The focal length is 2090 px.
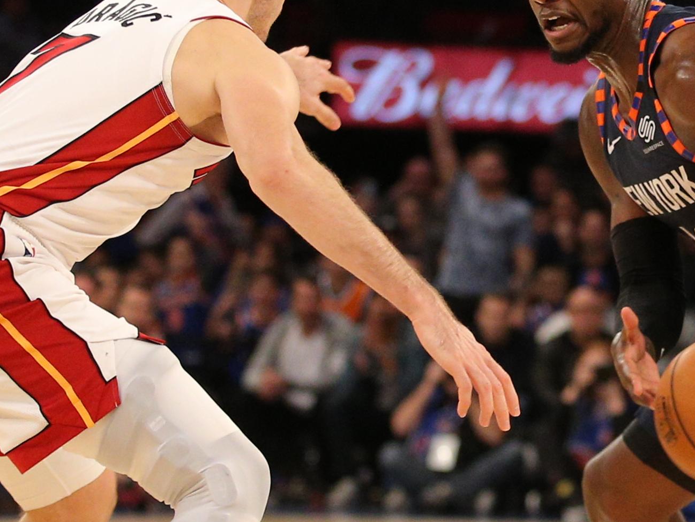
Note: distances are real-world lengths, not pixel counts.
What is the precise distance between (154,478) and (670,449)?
1.08 m

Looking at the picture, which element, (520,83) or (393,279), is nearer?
(393,279)

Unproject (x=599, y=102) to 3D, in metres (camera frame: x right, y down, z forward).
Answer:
(0.59, -0.37, 4.87)

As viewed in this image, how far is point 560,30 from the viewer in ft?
15.3

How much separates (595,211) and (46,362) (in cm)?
1159

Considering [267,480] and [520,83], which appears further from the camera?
[520,83]

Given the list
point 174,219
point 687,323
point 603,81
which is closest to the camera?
point 603,81

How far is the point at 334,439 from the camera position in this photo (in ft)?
48.7

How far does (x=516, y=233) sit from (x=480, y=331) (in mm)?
1183

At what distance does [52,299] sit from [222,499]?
0.51 meters

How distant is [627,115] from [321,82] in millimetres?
703

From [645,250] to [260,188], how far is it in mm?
1371

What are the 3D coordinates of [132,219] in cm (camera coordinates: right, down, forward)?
(-44, -8, 427)

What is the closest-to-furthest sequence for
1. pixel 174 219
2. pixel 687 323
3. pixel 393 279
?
pixel 393 279 < pixel 687 323 < pixel 174 219

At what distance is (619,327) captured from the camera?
15.6ft

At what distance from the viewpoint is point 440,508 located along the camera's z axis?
14.3 meters

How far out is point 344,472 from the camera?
1489cm

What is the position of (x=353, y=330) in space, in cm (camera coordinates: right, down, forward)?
(5, 50, 1502)

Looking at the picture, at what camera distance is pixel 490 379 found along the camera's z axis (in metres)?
3.69

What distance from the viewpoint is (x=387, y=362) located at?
14.9m

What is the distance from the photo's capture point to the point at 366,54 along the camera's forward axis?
59.8ft

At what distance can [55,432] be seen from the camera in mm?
3980

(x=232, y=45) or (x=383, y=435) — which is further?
(x=383, y=435)
